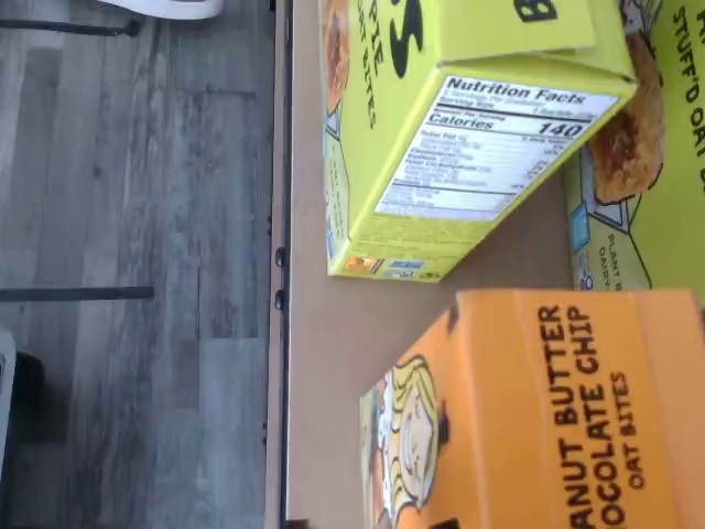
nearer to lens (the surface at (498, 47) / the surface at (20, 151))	the surface at (498, 47)
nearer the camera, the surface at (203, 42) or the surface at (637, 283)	the surface at (637, 283)
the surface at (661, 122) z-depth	9.3 inches
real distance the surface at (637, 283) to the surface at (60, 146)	39.9 inches
